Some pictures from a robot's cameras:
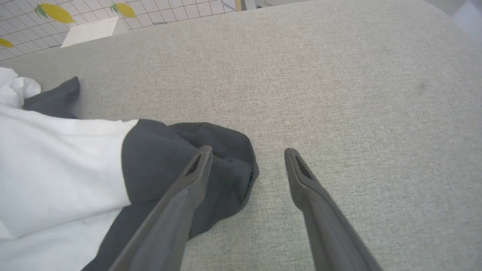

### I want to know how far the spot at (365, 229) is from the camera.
It's 14.3 cm away.

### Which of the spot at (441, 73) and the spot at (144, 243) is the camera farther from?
The spot at (441, 73), it's more distant.

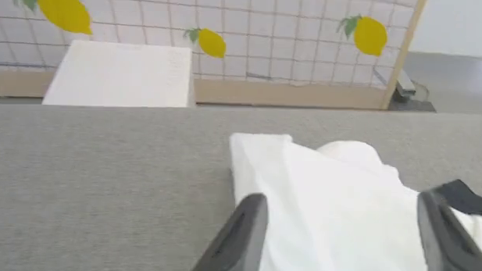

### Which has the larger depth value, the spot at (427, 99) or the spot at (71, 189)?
The spot at (427, 99), by depth.

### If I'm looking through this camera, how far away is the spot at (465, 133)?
About 36.1 cm from the camera.

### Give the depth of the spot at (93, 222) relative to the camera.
Around 25.9 cm.

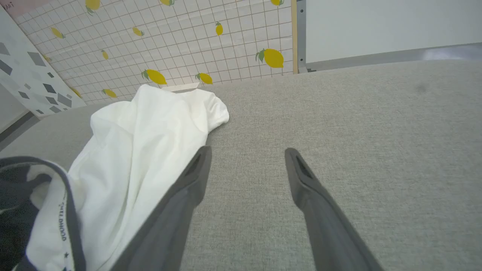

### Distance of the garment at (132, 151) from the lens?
Roughly 20.3 cm.

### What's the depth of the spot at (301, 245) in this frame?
The depth is 14.2 cm.

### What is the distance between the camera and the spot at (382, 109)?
Close to 23.0 cm.

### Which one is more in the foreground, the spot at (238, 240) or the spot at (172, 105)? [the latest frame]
The spot at (238, 240) is closer.

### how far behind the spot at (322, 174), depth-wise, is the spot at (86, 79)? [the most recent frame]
82.6 cm.

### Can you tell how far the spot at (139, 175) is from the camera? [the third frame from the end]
Roughly 12.4 cm.

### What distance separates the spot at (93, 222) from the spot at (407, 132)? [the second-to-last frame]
I'd say 27.4 cm.

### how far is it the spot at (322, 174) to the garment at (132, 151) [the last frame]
Around 20.1 cm.

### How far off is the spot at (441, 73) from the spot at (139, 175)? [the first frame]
32.2 cm

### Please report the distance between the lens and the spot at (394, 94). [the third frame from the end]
Maybe 19.2 cm.

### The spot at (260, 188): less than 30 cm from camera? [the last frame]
Yes

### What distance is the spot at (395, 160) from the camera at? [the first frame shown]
The depth is 16.4 cm.

